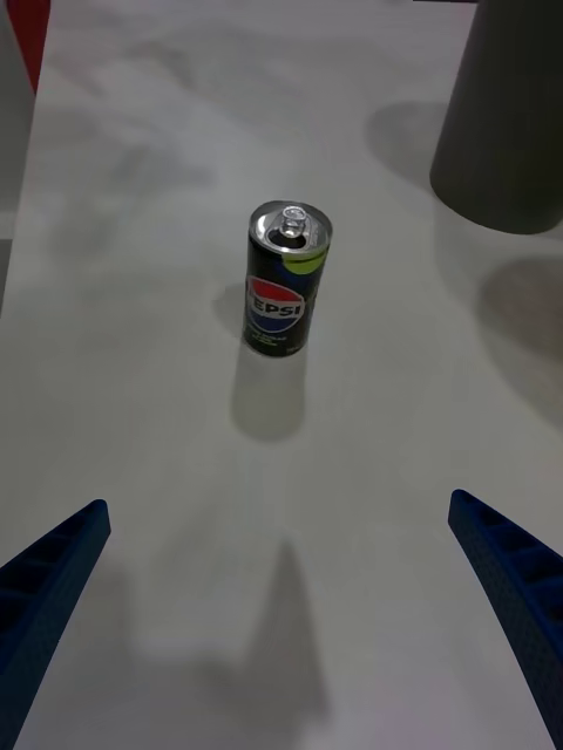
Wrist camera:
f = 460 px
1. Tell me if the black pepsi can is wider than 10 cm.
no
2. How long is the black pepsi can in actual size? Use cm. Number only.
10.8
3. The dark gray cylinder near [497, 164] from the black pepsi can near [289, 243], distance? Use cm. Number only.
28.0
